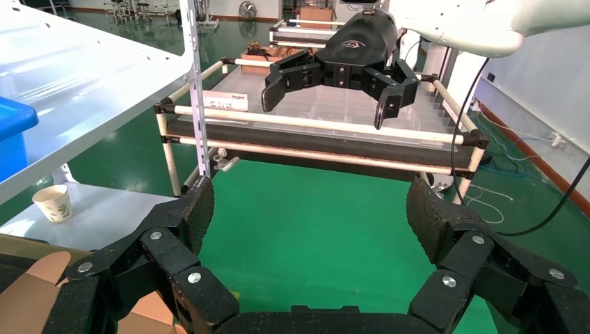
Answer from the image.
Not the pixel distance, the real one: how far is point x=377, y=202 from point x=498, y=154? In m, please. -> 2.187 m.
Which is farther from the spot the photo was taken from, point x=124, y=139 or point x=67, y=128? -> Point x=124, y=139.
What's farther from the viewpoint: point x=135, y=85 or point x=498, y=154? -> Point x=498, y=154.
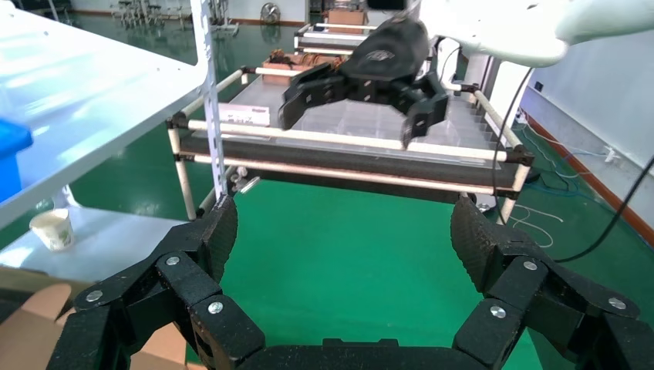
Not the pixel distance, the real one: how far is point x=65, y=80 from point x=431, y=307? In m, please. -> 0.684 m.
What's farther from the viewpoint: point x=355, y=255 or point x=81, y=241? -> Point x=81, y=241.
